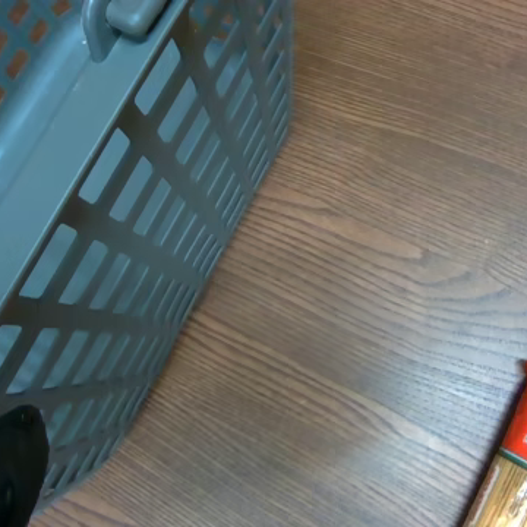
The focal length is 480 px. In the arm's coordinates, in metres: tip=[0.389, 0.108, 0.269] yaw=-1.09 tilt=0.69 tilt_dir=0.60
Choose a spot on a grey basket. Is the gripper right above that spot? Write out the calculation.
Grey basket: pixel (49, 147)
Where the gripper would land: (323, 391)
Gap right in the image: about -0.073 m
Gap up in the image: about 0.075 m
Image right, in the arm's axes = (cos(yaw), sin(yaw)) = (cos(-1.09), sin(-1.09)) = (0.462, -0.887)
Image up, in the arm's axes = (-sin(yaw), cos(yaw)) = (0.887, 0.462)
Move = gap right * image right + gap up * image up = -0.073 * (0.462, -0.887) + 0.075 * (0.887, 0.462) = (0.033, 0.099) m
Target = tip + move = (0.389, 0.108) + (0.033, 0.099) = (0.422, 0.207) m
Length of the move = sqrt(0.033^2 + 0.099^2) = 0.104 m
Lined up (within 0.02 m)? 0.104 >= 0.02, so no
